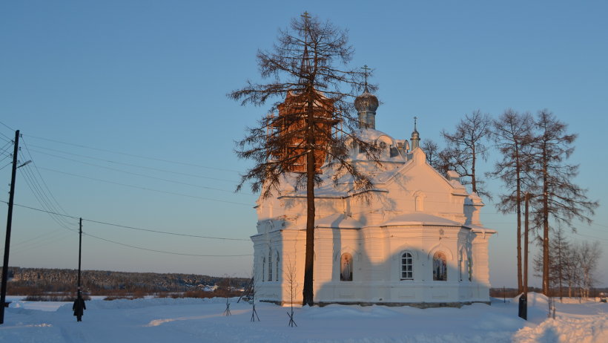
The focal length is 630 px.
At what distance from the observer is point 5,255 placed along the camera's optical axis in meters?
24.0

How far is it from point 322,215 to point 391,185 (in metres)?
4.30

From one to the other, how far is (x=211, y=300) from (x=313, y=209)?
1914 cm

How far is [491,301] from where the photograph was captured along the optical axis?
35.7m

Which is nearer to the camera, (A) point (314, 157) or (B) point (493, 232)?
(A) point (314, 157)

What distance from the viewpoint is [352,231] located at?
32656 mm

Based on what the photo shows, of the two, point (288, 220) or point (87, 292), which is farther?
point (87, 292)

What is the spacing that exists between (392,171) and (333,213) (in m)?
4.00

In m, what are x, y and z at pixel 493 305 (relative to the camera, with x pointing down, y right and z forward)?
(7.19, 10.18, 33.62)

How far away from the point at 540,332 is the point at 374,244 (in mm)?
15021

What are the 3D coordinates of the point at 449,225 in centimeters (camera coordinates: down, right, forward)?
(262, 710, 3050)

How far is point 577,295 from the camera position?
61062 mm

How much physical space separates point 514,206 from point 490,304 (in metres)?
6.58

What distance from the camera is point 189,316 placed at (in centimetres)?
2491

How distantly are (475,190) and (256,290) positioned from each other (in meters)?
16.2

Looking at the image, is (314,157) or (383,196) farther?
(383,196)

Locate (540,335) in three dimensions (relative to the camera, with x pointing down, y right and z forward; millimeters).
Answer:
(4362, 6292, 16625)

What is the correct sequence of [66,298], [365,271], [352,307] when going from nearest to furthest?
[352,307] < [365,271] < [66,298]

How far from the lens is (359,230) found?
32719 millimetres

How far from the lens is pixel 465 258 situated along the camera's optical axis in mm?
32000

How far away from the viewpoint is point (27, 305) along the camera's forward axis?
4009 cm

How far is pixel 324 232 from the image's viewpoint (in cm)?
3231

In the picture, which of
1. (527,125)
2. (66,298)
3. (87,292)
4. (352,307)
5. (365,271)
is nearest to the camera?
(352,307)
